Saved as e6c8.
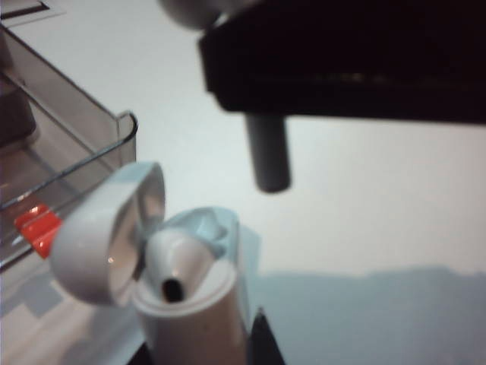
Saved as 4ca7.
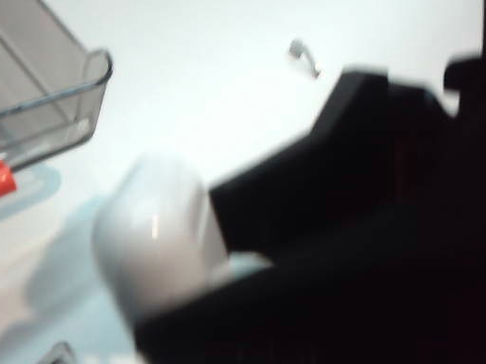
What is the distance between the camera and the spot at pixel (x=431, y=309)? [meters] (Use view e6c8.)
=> 0.252
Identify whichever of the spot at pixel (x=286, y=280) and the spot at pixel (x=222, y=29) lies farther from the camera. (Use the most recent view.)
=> spot at pixel (x=222, y=29)
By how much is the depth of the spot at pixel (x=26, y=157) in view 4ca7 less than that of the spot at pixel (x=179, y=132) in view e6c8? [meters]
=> 0.141
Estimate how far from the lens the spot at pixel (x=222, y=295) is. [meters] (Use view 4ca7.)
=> 0.077
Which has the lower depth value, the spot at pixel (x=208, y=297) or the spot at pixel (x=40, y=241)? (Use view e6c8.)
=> spot at pixel (x=208, y=297)
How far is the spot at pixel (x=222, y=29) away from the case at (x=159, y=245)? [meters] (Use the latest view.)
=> 0.364
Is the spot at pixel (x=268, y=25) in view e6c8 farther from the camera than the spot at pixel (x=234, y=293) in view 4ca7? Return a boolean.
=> false
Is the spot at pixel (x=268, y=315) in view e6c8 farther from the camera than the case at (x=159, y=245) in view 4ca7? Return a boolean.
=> true
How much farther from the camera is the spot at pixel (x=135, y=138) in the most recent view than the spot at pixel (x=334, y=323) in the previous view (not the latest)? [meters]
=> 0.058
